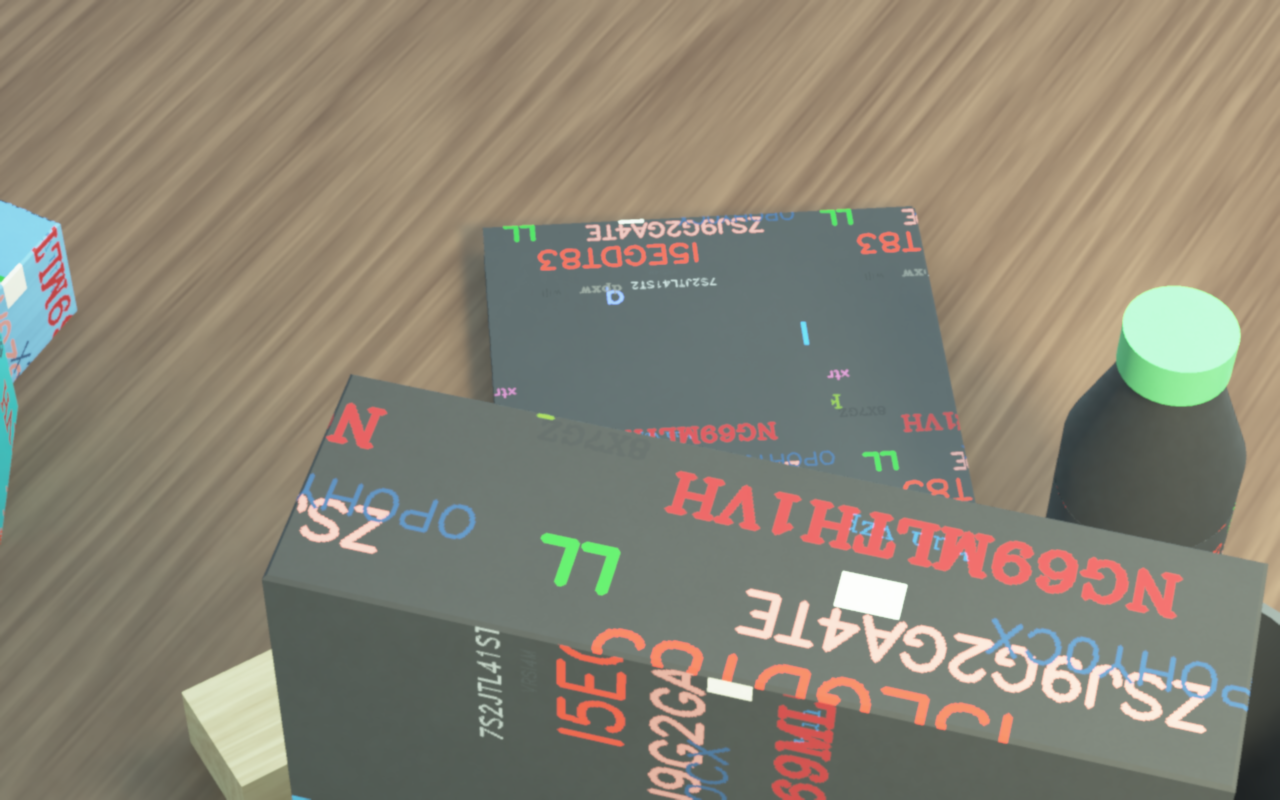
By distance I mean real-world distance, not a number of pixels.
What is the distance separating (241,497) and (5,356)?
0.086 m

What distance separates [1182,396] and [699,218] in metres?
0.257

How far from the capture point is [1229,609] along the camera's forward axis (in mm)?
524

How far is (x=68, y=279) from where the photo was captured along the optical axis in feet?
3.073

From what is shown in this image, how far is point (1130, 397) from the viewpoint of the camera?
75.4 centimetres

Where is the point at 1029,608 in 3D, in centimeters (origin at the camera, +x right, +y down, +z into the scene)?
(7.0, 3.8, 52.3)

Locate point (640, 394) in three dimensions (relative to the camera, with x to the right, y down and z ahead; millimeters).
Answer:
(0, -2, 911)

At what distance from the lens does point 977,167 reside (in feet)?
3.282

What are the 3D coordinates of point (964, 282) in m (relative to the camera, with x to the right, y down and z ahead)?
(0.108, -0.039, 0.965)

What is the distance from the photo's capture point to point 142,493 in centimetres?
90.1

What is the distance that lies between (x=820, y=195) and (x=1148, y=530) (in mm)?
256

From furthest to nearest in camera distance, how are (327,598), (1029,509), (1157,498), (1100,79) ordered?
(1100,79), (1029,509), (1157,498), (327,598)

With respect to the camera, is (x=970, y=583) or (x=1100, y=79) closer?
(x=970, y=583)

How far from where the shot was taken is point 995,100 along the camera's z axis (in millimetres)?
1022

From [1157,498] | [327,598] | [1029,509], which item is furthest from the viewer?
[1029,509]

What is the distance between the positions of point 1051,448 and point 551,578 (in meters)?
0.419

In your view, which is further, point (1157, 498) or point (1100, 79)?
point (1100, 79)

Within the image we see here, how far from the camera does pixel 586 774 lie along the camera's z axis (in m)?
0.547

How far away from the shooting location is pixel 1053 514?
2.614 feet

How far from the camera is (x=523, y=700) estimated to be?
533 millimetres

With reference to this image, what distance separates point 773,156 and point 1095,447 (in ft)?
0.873

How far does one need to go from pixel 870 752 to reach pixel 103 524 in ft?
1.407
